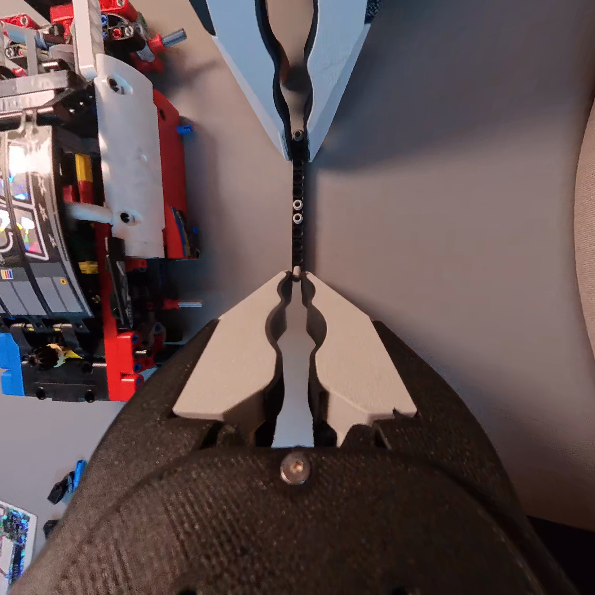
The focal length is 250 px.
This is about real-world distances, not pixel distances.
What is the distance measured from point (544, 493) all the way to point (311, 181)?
9.42 inches

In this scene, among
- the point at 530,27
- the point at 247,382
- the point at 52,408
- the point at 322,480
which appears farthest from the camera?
the point at 52,408

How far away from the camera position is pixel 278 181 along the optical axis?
16.1 cm

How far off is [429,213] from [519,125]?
0.06 metres

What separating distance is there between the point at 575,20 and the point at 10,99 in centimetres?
29.2

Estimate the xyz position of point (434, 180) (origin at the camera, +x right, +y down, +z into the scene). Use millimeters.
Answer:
(81, -69, 147)

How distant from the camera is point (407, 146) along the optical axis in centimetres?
14.8

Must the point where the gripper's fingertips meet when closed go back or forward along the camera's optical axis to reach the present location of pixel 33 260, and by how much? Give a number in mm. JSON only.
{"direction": "back", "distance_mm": 40}

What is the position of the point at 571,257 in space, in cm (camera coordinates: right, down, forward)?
(15.4, -2.2, 14.0)

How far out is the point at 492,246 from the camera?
14.6cm

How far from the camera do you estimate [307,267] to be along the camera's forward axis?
0.536 feet

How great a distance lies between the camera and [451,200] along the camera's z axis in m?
0.15

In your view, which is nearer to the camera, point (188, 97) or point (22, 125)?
point (22, 125)

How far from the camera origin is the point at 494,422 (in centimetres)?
15.3

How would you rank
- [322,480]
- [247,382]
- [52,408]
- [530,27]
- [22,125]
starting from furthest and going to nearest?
[52,408] → [530,27] → [22,125] → [247,382] → [322,480]

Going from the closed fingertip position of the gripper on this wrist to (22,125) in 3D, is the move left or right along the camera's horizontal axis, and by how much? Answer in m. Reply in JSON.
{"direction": "left", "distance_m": 0.117}

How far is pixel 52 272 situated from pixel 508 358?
0.804 ft

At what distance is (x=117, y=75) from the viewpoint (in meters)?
0.12

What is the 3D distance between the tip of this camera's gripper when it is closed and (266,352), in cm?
7.8

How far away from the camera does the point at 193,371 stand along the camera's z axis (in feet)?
0.25

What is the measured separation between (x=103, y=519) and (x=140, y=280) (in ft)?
0.48

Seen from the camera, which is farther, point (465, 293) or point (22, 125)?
point (465, 293)

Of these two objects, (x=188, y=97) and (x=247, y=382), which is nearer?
(x=247, y=382)

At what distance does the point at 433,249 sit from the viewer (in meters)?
0.15

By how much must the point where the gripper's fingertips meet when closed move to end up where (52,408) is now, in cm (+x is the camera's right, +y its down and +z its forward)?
(-19.8, 10.4, 4.9)

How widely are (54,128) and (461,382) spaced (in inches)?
9.61

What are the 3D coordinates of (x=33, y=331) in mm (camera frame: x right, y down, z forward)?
(-139, 18, 132)
